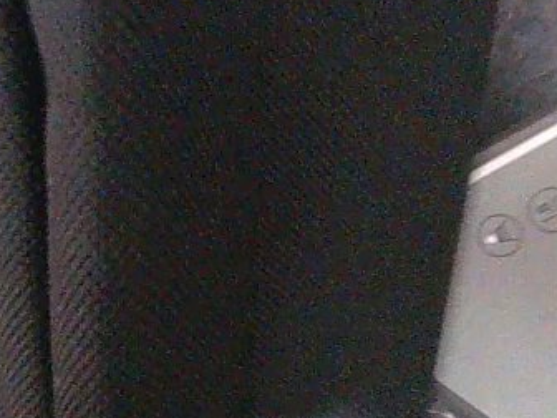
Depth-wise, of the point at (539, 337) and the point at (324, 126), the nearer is the point at (324, 126).
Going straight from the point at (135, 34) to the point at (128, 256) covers three centimetres.
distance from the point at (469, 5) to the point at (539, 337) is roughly six centimetres
